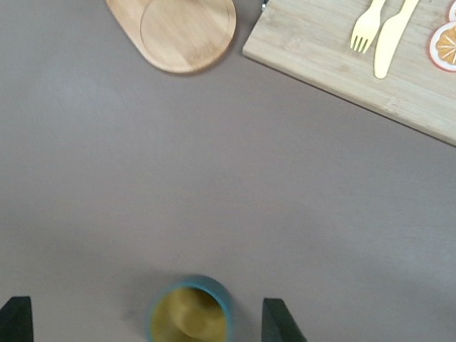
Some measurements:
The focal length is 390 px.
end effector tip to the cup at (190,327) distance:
0.32 m
